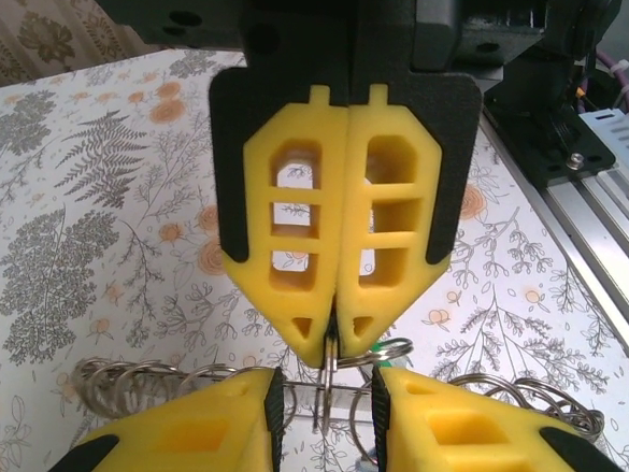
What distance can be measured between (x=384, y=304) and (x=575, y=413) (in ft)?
0.72

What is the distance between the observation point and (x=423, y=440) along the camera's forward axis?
0.06 m

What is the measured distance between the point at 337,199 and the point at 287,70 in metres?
0.03

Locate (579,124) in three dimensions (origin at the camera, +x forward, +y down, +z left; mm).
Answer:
(363, -99, -234)

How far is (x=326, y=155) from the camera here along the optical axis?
0.08 m

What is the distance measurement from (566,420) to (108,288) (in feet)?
1.11

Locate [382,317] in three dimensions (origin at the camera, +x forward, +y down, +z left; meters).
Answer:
(0.098, 0.019, -0.016)

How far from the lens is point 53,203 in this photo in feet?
1.34

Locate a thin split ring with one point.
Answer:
(323,399)

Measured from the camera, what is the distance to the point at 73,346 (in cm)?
31.6

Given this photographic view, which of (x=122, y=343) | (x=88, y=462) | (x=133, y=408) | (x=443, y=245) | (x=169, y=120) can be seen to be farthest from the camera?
(x=169, y=120)

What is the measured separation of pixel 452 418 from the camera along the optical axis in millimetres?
71

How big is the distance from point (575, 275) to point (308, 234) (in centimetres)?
27.8

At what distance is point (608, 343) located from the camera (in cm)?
26.4

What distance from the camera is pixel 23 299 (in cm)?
34.7

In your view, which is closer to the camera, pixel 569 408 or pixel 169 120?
pixel 569 408

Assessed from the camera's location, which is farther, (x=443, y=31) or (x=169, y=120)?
(x=169, y=120)

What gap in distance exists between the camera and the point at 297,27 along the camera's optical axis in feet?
0.26
